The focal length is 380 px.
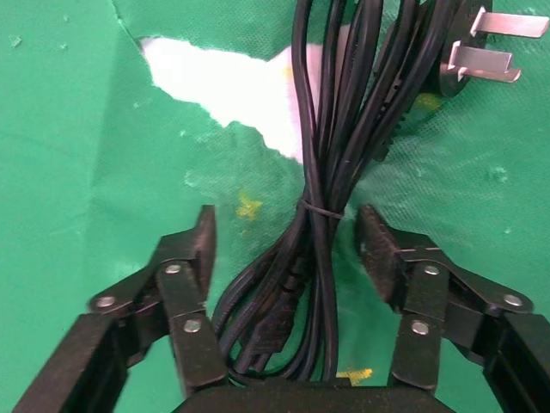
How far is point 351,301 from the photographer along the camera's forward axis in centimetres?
17.2

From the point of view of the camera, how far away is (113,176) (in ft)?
0.64

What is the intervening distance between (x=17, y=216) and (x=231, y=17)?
0.540 ft

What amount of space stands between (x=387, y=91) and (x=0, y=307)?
249 mm

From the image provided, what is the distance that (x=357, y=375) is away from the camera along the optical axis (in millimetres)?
175

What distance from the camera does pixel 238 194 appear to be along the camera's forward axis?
178mm

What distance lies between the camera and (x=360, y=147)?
140 mm

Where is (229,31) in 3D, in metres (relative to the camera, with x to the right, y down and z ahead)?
(-0.021, -0.080, 0.171)

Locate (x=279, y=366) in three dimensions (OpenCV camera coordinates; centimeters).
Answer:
(0.2, 7.9, 18.3)

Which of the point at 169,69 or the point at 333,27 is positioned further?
the point at 169,69

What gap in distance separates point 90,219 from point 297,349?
5.07 inches

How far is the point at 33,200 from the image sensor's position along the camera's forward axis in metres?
0.21

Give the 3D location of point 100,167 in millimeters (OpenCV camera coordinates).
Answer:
(-93, -21, 195)

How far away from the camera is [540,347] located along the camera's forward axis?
90mm

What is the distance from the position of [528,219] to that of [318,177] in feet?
0.28

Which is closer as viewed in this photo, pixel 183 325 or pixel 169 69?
pixel 183 325

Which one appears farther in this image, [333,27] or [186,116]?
[186,116]

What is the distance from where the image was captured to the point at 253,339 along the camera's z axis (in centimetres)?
16.6

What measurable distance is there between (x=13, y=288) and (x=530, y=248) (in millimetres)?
271

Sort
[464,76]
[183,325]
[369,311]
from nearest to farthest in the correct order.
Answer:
[183,325], [464,76], [369,311]

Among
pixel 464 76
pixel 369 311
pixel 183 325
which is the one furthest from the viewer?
pixel 369 311

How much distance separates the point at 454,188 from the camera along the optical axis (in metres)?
0.16
